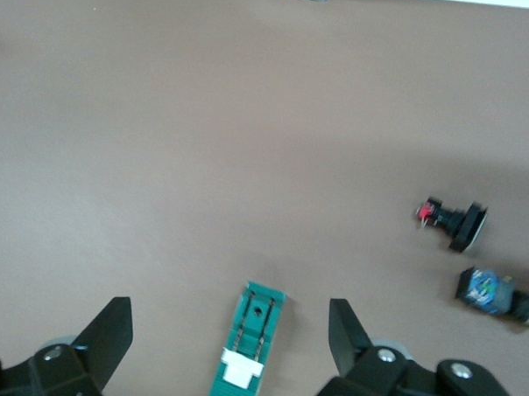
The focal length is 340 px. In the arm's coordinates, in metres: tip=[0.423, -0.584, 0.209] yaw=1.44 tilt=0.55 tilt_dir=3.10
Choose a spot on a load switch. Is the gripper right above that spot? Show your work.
Load switch: at (249, 343)
Going straight down, the gripper lands at: (252, 336)
Error right in the image ≈ -0.004 m
Error up in the image ≈ -0.007 m
Image right, in the arm's axes = (cos(yaw), sin(yaw)) = (cos(1.44), sin(1.44)) = (0.130, 0.991)
Image up, in the arm's axes = (-sin(yaw), cos(yaw)) = (-0.991, 0.130)
Move = error right * image right + error up * image up = -0.004 * (0.130, 0.991) + (-0.007) * (-0.991, 0.130) = (0.006, -0.005) m
Target = tip + move = (0.423, -0.584) + (0.006, -0.005) = (0.429, -0.589) m
Length of the move = sqrt(0.006^2 + (-0.005)^2) = 0.008 m
Lined up (within 0.02 m)? 0.008 < 0.02, so yes
